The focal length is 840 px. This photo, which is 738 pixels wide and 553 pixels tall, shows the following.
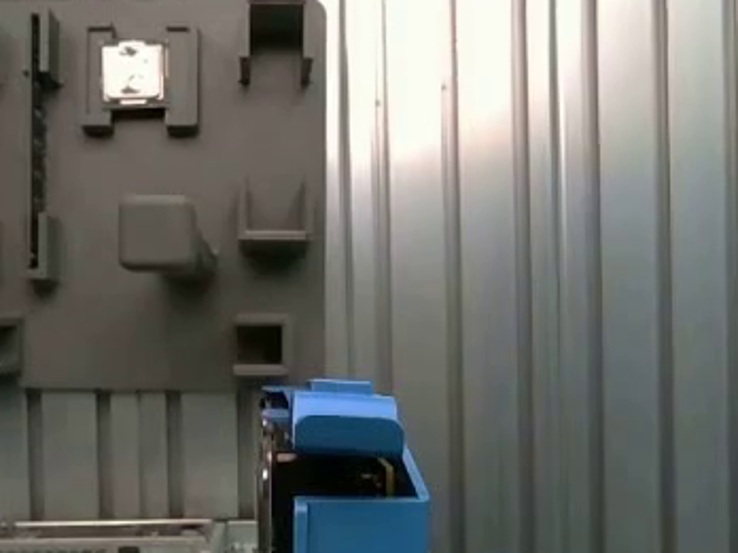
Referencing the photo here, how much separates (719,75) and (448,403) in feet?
0.794

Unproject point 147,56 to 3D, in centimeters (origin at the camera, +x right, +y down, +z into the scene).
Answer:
(-12.0, -11.9, 45.6)

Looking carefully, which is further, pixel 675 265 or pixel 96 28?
pixel 675 265

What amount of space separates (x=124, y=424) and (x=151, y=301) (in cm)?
7.1

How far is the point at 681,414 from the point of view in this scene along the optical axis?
1.612 ft

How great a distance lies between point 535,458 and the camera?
48.0 cm

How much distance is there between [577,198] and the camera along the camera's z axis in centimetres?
49.6

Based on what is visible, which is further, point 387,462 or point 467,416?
point 467,416

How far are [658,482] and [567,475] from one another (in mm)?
52

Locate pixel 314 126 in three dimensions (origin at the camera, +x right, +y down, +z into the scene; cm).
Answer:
(-3.1, -8.3, 47.8)

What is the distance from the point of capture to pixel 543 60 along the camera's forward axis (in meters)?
0.501

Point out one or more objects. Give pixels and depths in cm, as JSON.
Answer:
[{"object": "disk", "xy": [346, 549], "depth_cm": 11.6}]

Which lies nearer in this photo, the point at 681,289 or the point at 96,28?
the point at 96,28

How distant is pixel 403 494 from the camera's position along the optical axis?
127mm

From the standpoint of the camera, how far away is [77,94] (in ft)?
1.508

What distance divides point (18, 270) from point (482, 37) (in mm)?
292

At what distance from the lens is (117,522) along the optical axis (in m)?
0.439

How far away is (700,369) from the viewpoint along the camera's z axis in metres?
0.495
